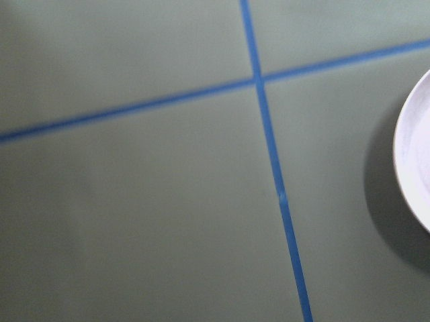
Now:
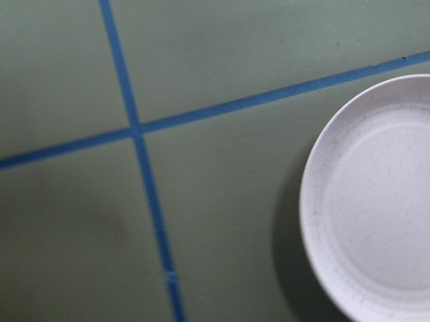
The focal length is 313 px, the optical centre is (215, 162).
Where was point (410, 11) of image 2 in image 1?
out of view
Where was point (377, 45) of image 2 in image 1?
out of view
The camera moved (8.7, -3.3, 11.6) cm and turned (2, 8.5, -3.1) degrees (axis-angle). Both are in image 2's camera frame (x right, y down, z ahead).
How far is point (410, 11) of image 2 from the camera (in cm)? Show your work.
In image 1: out of view, so can't triangulate
Depth ≈ 28.2 cm
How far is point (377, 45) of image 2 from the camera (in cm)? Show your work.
In image 1: out of view, so can't triangulate
Depth ≈ 27.9 cm
